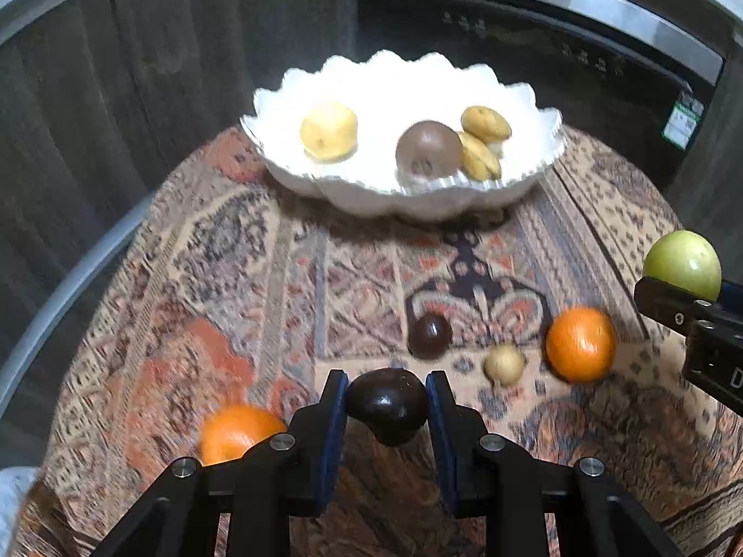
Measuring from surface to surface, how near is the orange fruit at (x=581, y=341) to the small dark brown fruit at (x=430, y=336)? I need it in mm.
57 mm.
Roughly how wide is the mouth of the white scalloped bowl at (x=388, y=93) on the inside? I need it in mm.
270 mm.
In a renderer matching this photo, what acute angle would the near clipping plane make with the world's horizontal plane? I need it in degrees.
38°.
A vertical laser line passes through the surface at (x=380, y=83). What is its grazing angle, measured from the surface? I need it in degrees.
48°.
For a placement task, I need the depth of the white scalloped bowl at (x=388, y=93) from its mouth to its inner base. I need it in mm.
61 mm.
